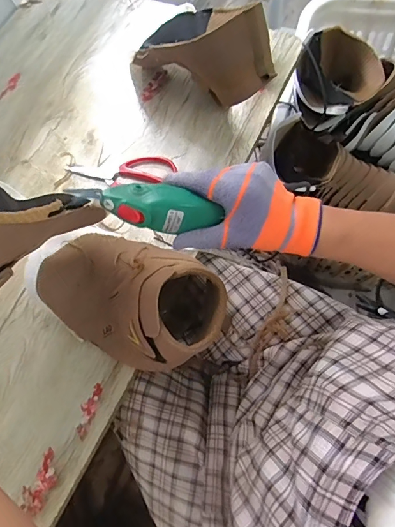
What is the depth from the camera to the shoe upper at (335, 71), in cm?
81.0
